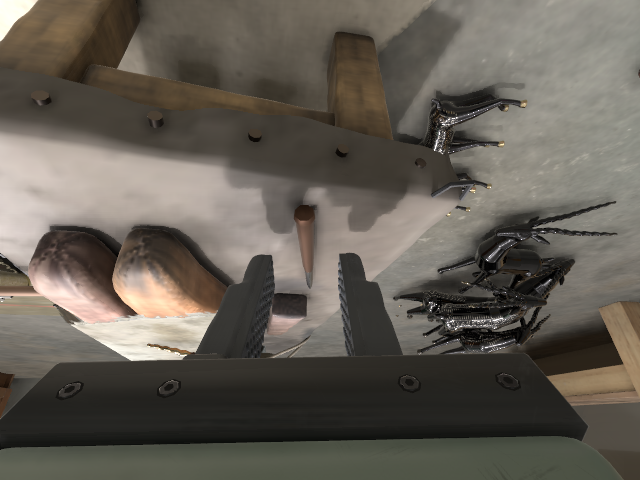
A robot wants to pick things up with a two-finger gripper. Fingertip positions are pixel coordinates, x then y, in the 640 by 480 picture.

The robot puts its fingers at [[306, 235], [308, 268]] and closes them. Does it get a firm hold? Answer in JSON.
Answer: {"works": false, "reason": "too_narrow"}

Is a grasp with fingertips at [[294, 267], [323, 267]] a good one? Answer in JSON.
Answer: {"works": true}

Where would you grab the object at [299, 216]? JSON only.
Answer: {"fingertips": [[283, 254], [331, 253]]}

